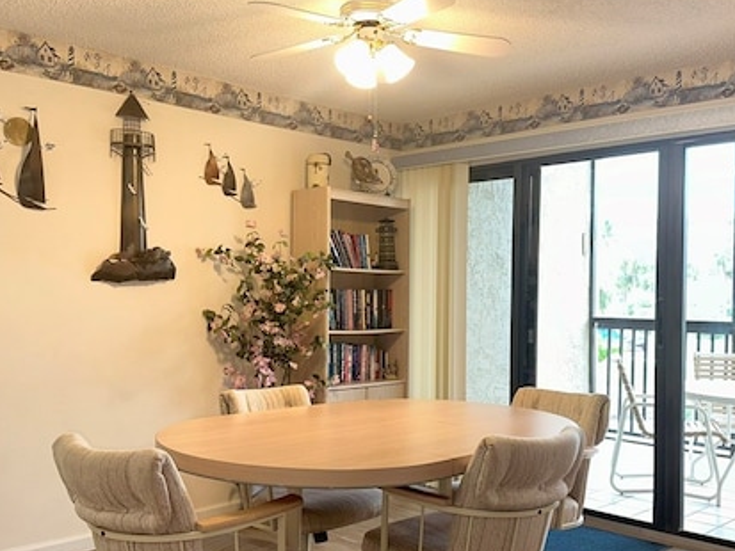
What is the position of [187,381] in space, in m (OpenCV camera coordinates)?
(-1.00, 0.59, 4.03)

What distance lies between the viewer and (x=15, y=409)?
134 inches

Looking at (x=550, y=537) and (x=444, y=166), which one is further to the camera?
(x=444, y=166)

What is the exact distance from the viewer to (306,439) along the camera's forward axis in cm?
231

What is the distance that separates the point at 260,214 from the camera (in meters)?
4.40

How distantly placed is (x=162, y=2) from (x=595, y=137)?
2.35 meters

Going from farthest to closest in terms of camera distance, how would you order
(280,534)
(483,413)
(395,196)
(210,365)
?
(395,196), (210,365), (483,413), (280,534)

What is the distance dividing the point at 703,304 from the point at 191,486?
297cm

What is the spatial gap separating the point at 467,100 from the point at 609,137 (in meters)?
0.94

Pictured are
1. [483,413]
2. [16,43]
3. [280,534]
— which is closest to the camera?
[280,534]

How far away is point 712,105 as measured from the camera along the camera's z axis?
3.63 metres

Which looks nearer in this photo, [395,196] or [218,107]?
[218,107]

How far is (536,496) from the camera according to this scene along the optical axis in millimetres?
2052

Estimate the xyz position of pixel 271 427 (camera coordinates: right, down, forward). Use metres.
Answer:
(-0.34, 0.53, 2.53)

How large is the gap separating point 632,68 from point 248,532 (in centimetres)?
302

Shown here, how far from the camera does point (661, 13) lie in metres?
3.02

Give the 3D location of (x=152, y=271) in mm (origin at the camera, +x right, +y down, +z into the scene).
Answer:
(-1120, -21, 3814)

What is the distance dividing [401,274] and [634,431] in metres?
1.78

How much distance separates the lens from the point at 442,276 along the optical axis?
4784 millimetres

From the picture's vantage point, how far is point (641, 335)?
13.5 feet

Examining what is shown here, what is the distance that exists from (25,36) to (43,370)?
157 centimetres

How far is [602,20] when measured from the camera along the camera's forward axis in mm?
3115

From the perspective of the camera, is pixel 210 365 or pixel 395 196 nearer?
pixel 210 365
